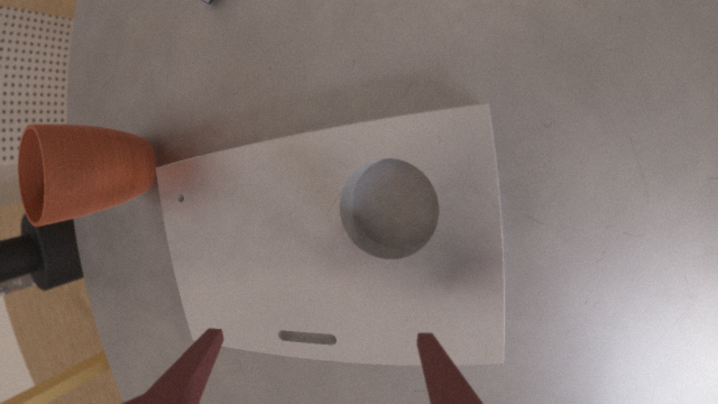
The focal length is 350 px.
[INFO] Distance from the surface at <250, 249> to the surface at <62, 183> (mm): 101 mm
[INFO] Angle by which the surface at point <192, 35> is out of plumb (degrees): 90 degrees
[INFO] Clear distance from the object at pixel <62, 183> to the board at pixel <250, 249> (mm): 15 mm
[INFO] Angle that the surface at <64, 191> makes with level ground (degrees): 89 degrees
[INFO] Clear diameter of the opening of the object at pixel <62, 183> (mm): 49 mm
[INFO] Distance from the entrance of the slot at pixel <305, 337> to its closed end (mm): 4 mm
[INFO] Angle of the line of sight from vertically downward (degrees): 20 degrees
